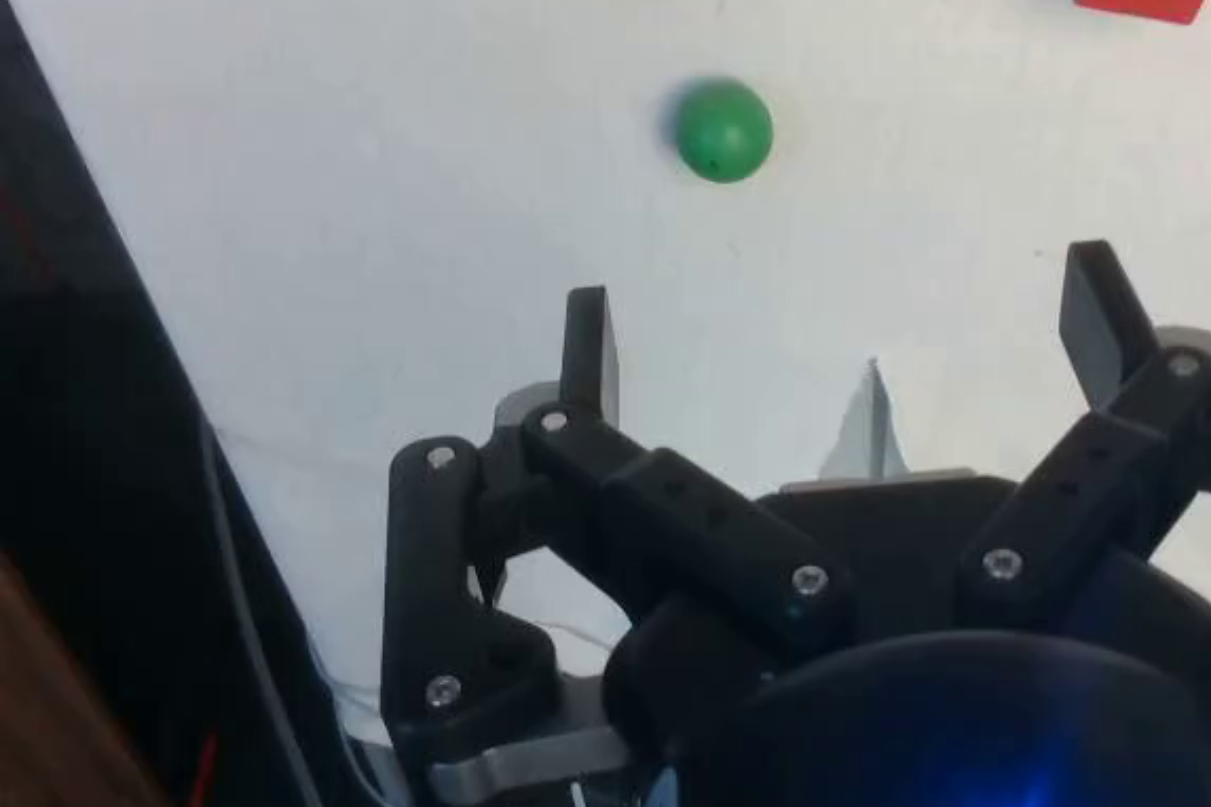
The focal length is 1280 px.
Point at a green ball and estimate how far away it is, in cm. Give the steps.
Position in the image: (725, 132)
Opposite edges: (724, 81), (724, 182)
Size in pixels = 182 - 81 = 101 px
Actual size: about 4.3 cm
Distance from the camera = focal length * actual size / size in pixels = 1280 * 4.3 / 101 = 54.5 cm
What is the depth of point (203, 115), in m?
0.593
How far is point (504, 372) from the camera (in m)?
0.707
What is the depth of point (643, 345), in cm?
69.0
